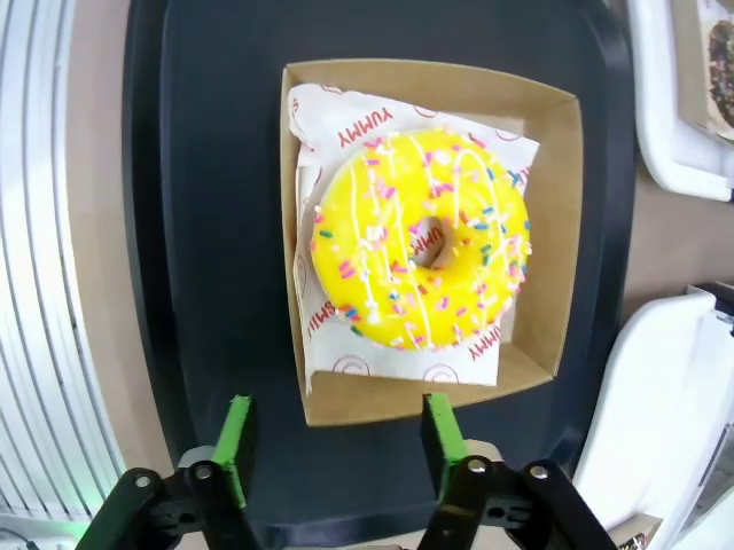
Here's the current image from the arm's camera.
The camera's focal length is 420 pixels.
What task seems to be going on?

Handling or serving boxed donuts

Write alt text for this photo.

A yellow-iced donut with sprinkles sits on printed paper in a cardboard tray, with two green-tipped gripper fingers below it.

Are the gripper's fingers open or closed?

The gripper's fingers are open, with a wide gap between them.

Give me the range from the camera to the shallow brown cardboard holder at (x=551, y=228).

Looks like 7.5 in.

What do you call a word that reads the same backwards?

A palindrome

